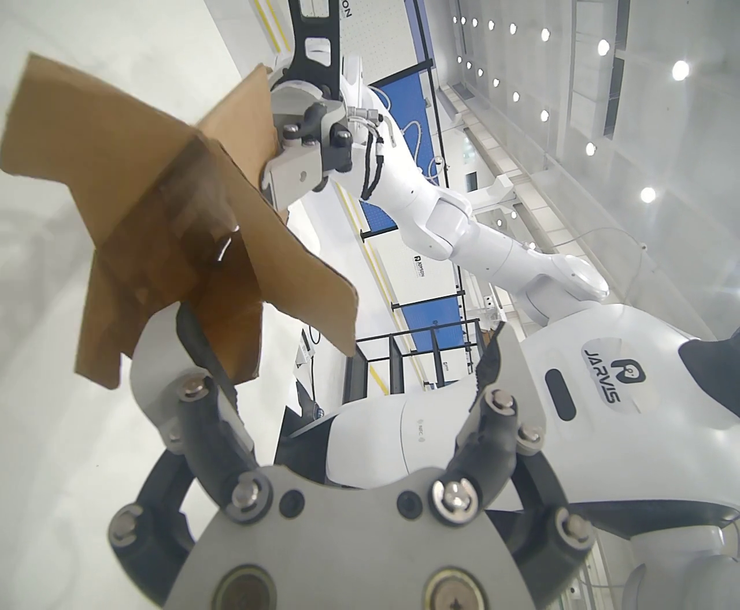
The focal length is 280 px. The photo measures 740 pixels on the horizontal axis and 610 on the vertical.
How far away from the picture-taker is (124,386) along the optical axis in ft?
0.751

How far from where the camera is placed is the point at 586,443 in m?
0.305

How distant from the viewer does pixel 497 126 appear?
545.1 cm

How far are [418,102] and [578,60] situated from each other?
3157 millimetres

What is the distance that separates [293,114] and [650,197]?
15.998 ft

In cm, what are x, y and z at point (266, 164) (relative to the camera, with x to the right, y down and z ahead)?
(-4.0, -6.7, 12.6)

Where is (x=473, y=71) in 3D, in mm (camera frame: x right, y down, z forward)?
(2506, -4996, 5495)

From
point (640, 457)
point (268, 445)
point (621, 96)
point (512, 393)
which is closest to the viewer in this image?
point (512, 393)

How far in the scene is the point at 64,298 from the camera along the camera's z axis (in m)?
0.197

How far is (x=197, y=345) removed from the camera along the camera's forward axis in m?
0.096

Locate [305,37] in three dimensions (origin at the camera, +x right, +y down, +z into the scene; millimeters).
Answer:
(-34, -193, 185)

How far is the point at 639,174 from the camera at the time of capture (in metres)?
3.164

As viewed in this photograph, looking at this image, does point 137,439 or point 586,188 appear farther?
point 586,188

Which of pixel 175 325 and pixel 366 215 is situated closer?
pixel 175 325

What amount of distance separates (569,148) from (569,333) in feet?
18.046

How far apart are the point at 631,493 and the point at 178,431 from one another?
0.435 meters

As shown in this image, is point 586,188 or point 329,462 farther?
point 586,188

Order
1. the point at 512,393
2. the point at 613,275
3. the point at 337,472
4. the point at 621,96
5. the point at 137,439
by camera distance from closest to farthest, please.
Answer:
the point at 512,393
the point at 137,439
the point at 337,472
the point at 621,96
the point at 613,275

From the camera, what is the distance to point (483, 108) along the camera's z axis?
5596 mm

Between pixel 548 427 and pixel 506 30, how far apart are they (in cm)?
691.0

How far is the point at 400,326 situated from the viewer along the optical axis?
411.7cm

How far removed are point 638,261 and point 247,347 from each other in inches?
202.46

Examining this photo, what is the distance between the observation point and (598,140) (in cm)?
358.3
